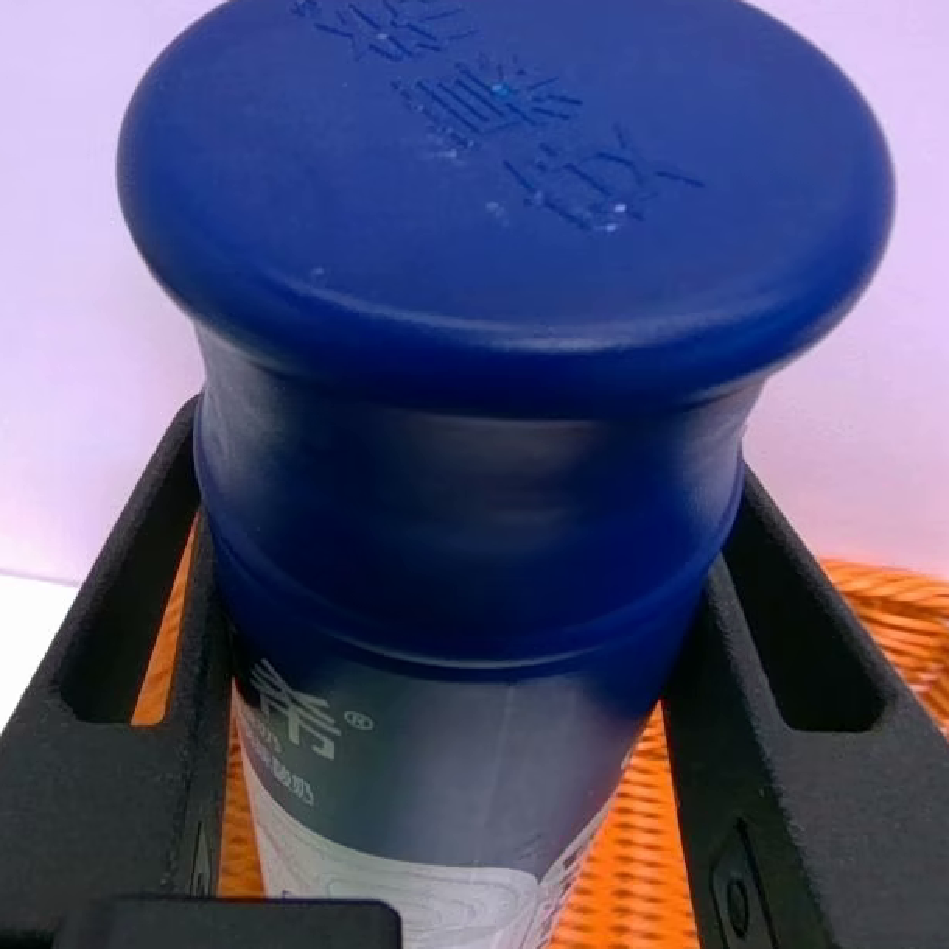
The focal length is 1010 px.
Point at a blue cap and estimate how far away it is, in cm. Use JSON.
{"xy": [511, 182], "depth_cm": 6.4}
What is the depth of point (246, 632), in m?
0.088
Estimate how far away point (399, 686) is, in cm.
8.0
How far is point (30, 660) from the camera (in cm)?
41.5
